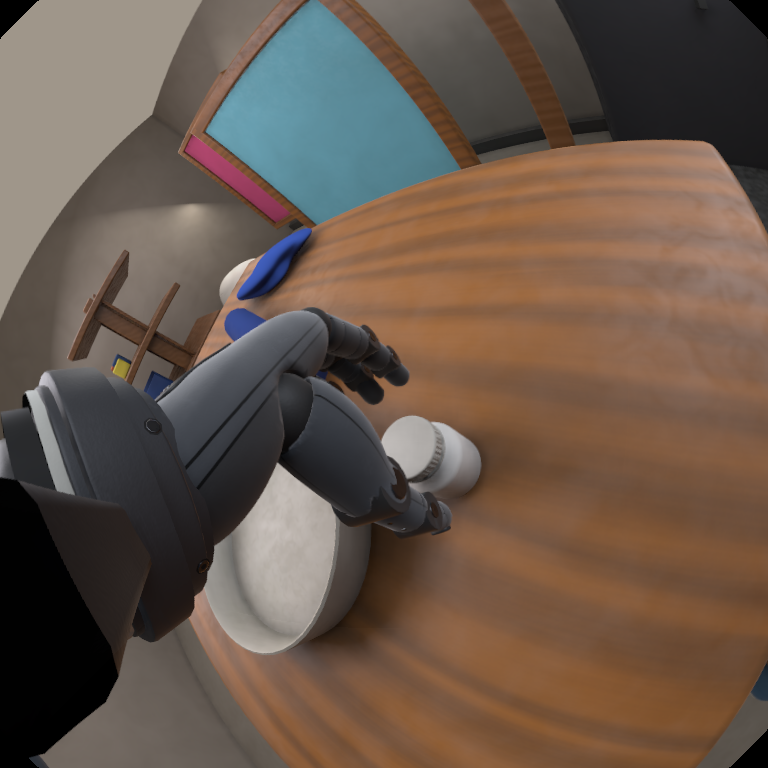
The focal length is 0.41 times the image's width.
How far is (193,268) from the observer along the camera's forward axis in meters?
2.677

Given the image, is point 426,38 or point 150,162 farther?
point 150,162

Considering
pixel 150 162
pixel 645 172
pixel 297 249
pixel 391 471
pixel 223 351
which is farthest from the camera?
pixel 150 162

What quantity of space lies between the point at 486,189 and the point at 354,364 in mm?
291

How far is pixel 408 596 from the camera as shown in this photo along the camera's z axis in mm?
179

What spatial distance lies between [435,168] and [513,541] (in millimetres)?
1470

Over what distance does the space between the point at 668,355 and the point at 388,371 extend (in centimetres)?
18.5

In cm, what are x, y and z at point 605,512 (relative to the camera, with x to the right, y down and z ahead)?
(12.3, 7.1, 13.2)

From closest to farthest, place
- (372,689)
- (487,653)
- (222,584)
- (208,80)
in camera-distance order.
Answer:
(487,653), (372,689), (222,584), (208,80)

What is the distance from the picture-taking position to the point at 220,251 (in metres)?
2.864

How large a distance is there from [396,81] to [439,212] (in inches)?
40.36

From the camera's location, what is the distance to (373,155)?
3.890 ft

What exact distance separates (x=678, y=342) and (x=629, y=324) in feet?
0.124

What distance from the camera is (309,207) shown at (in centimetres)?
168.3

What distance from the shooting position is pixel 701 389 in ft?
0.379

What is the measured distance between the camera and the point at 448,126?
2.985 ft

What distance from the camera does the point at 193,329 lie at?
2296 millimetres

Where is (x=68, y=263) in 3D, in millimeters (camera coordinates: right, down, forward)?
(-2943, -1124, 1664)

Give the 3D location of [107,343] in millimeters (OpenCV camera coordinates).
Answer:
(-2623, -384, 2114)

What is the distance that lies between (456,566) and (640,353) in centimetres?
18.0

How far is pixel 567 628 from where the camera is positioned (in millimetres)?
113

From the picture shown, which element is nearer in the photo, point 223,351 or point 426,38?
point 223,351

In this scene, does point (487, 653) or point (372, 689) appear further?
point (372, 689)
